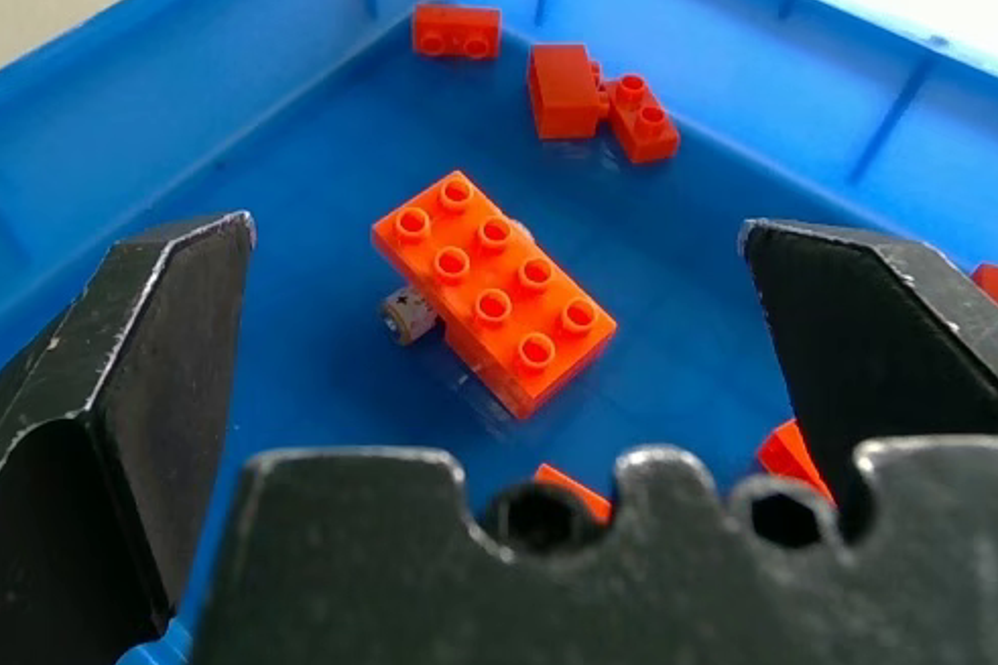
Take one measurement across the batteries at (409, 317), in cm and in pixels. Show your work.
Real size: about 1.3 cm
Edges: (392, 295), (422, 334)
Apparent size = sqrt((422 - 392)^2 + (334 - 295)^2) = 49 px
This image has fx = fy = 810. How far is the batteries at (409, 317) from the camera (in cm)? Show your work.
Depth = focal length * real size / apparent size = 810 * 1.3 / 49 = 21.5 cm
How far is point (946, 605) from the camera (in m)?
0.045
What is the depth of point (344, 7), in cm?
26.9
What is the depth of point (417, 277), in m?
0.200
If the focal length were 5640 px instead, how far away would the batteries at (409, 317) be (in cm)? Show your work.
Depth = focal length * real size / apparent size = 5640 * 1.3 / 49 = 149.6 cm
